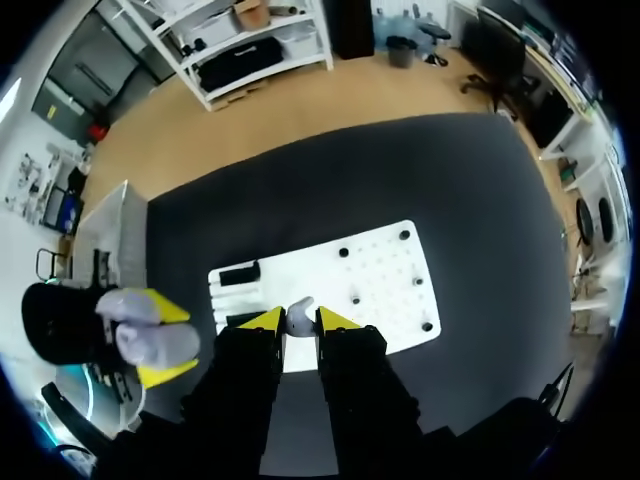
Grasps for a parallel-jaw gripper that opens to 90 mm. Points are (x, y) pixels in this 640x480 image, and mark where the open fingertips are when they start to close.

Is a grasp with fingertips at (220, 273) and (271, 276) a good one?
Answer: Yes

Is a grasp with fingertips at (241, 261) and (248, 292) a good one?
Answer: Yes

